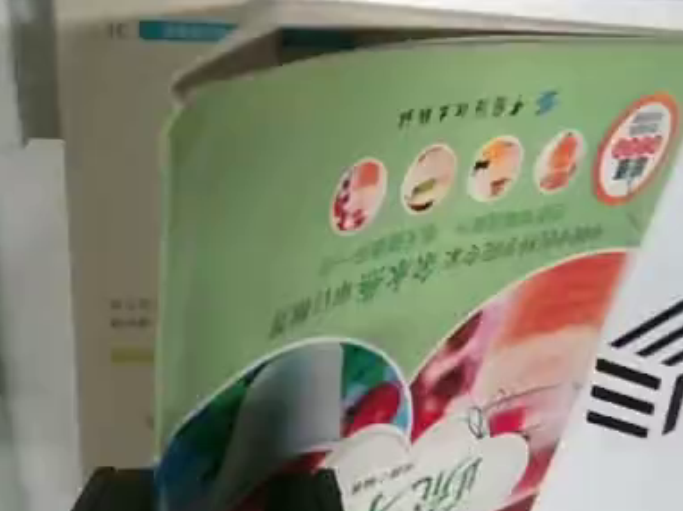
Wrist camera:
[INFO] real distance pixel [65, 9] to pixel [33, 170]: 41 millimeters
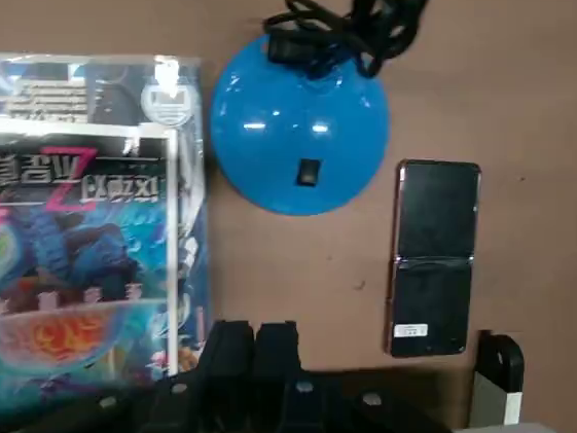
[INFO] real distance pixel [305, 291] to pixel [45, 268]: 188 millimeters
